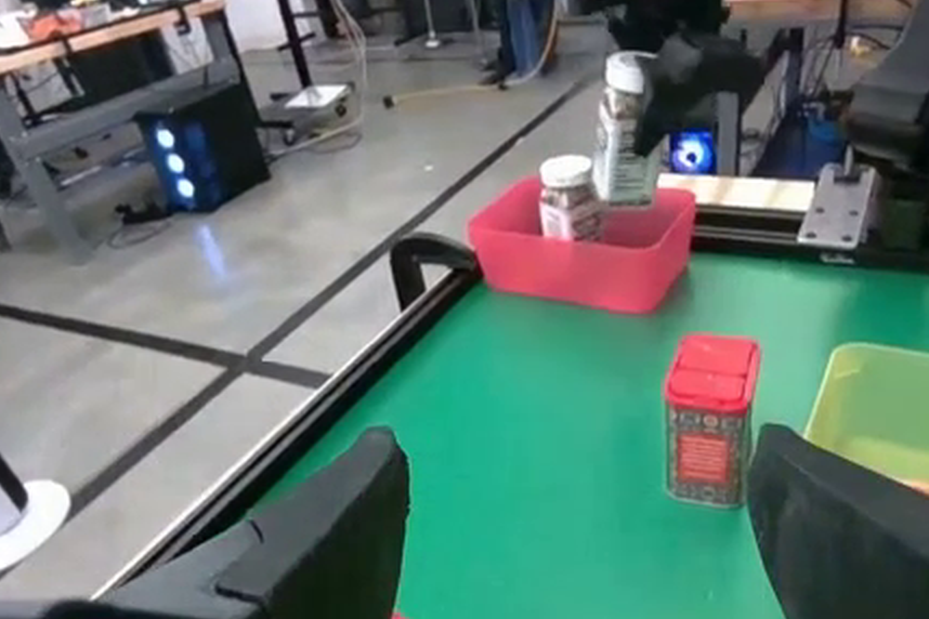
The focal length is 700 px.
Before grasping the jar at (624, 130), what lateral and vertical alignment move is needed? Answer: The offset is 6.6 cm to the right and 2.8 cm up.
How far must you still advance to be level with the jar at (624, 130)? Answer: Estimated 39.9 cm.
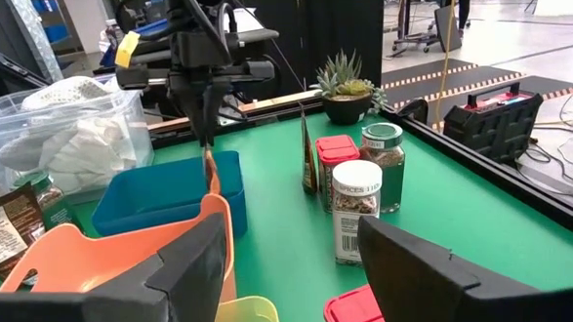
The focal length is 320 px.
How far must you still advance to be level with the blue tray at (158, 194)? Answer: Estimated 34.8 cm.
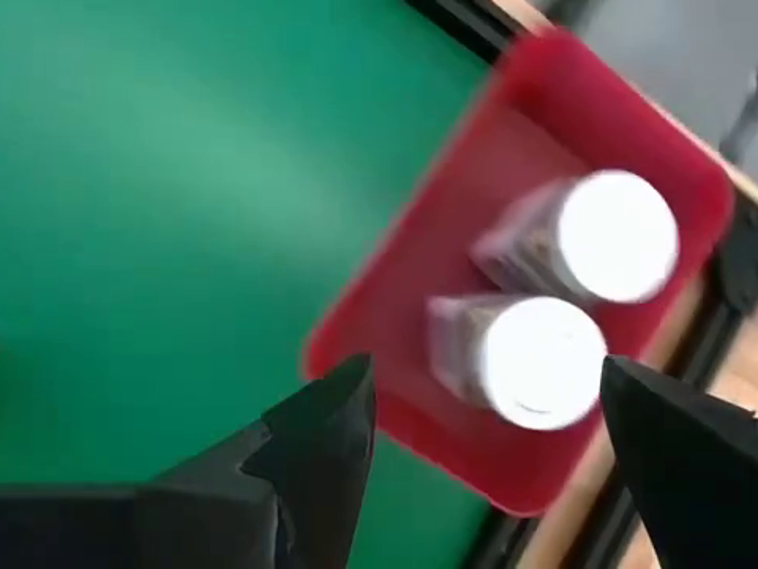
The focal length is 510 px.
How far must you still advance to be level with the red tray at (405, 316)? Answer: Estimated 15.3 cm.
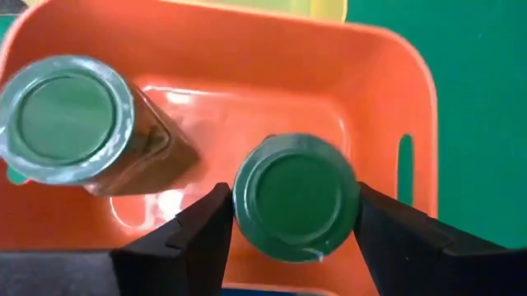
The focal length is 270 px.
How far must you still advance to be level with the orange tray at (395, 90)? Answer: Estimated 6.5 cm.
